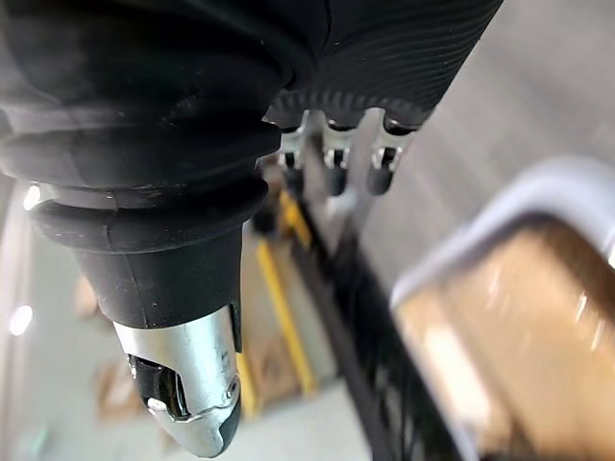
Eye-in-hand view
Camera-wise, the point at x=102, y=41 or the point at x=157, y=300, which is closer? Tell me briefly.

the point at x=102, y=41

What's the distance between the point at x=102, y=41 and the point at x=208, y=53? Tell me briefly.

I'd say 1.5 centimeters.

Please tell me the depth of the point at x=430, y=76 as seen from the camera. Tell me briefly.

It's 7.6 centimeters away.

